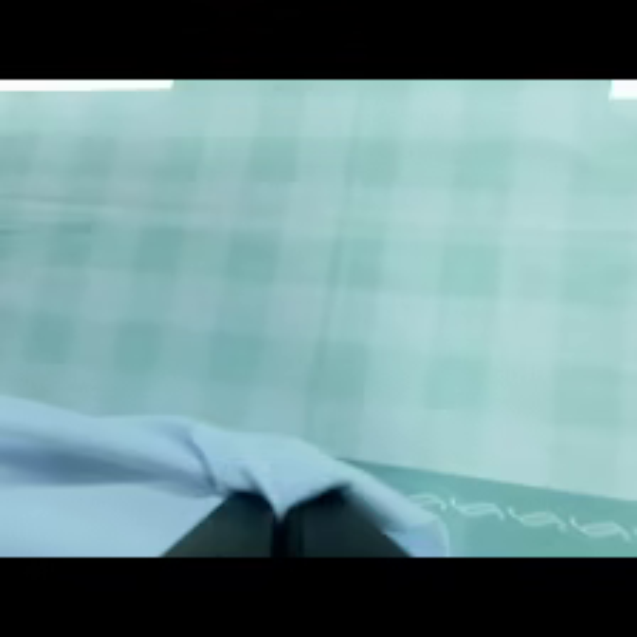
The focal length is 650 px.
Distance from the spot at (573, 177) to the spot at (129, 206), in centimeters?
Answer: 34.1 cm
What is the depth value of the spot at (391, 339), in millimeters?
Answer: 466 mm
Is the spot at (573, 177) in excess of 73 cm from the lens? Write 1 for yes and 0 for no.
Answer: 0
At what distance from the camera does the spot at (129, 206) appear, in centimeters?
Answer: 54.5 cm
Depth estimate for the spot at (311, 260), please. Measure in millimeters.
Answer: 494 mm
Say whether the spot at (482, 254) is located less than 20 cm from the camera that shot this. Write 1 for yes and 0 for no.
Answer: 0
